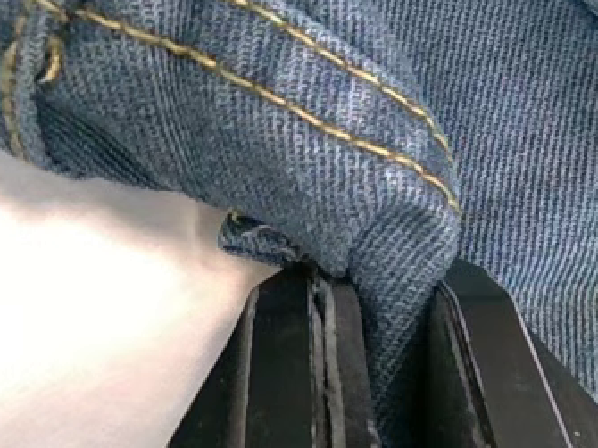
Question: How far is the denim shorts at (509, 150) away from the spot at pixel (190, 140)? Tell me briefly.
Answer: Somewhere around 4.5 cm.

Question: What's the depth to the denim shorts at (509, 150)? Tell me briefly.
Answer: I'd say 9.6 cm.

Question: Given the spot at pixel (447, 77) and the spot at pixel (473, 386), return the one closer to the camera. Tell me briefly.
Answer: The spot at pixel (473, 386).

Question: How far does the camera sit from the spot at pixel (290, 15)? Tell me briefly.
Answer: Somewhere near 7.5 cm.

